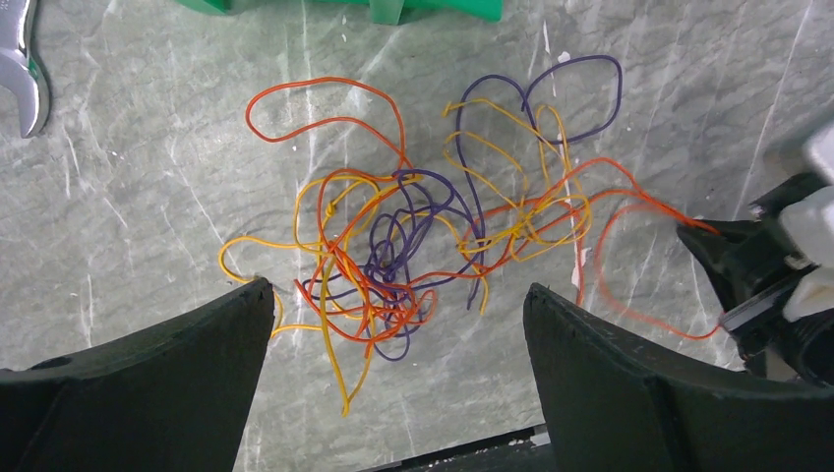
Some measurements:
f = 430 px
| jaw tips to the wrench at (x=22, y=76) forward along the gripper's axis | 12.0cm |
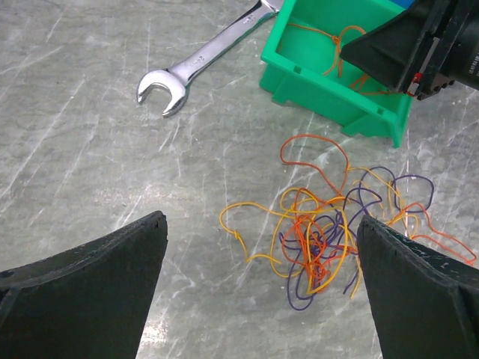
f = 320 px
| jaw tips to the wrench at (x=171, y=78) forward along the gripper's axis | 21.2cm |
